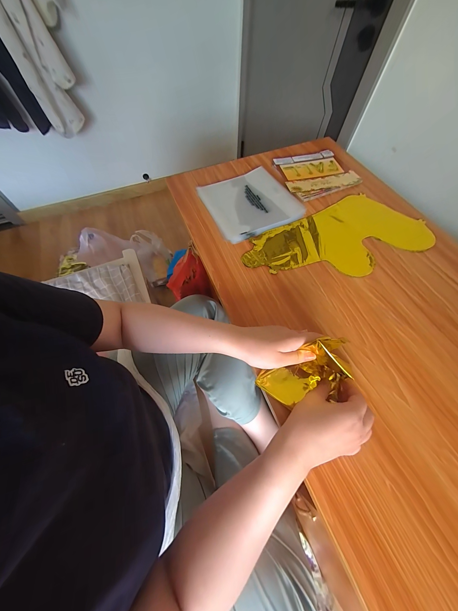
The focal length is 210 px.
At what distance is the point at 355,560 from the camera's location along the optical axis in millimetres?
264

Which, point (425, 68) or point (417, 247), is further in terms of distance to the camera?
point (425, 68)

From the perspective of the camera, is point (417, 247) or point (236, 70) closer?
point (417, 247)

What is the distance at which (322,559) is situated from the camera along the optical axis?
64.8cm

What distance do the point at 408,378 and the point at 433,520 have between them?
177 mm

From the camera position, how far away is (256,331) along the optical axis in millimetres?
340

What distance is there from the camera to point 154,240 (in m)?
1.300

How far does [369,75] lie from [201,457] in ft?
4.030

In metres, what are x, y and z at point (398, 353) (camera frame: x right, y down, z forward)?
(0.297, 0.083, 0.379)

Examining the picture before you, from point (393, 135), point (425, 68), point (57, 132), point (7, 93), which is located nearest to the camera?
point (425, 68)

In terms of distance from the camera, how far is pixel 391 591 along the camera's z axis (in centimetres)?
25.3

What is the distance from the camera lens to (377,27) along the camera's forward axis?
1.936 feet

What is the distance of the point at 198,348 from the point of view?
36.1cm

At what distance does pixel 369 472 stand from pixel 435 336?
10.51 inches

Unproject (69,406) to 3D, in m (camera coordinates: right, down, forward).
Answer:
(-0.162, 0.102, 0.216)

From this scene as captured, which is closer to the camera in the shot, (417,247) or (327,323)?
(327,323)

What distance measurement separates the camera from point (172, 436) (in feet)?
1.542

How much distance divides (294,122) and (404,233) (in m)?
1.263

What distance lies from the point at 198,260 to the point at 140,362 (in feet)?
1.103

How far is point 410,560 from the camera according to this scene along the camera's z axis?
0.263 metres

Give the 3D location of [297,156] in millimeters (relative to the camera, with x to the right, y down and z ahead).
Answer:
(197, -431, 614)

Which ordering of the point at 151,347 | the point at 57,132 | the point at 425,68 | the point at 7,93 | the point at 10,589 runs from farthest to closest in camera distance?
the point at 57,132 → the point at 7,93 → the point at 425,68 → the point at 151,347 → the point at 10,589

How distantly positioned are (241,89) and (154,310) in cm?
162.1
